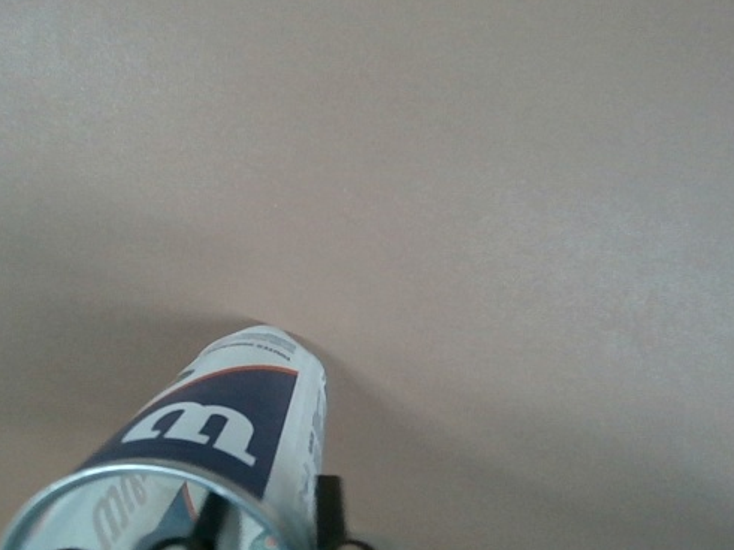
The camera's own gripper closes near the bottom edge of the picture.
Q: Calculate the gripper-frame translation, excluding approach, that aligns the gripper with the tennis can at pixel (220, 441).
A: Approximately 1.3 cm left and 3.2 cm up.
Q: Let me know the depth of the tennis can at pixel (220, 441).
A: The tennis can at pixel (220, 441) sits about 14.4 cm away.
